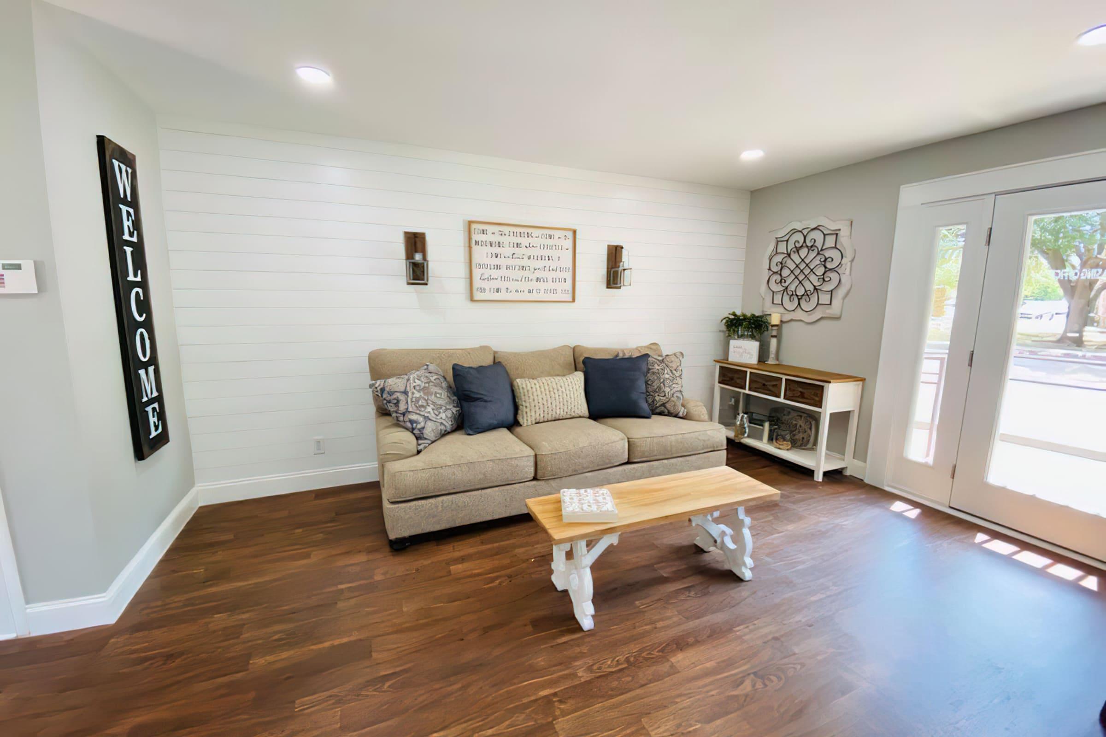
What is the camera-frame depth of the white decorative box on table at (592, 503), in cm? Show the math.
Edges: (561, 505), (615, 505)
True size across the line of sight ≈ 24.3 cm
Size in pixels = 615 - 561 = 54 px
Focal length ≈ 430 px
Distance = focal length * true size / size in pixels = 430 * 24.3 / 54 = 193.5 cm
